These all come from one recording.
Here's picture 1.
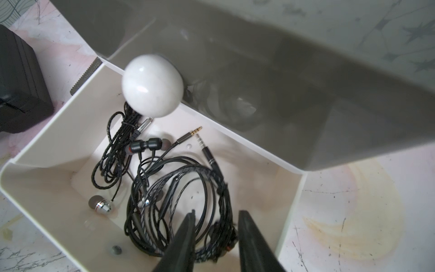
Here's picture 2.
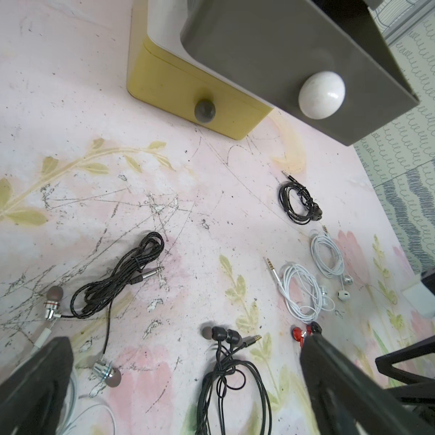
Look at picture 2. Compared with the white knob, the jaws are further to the left in the image.
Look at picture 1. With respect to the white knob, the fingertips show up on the right side of the frame.
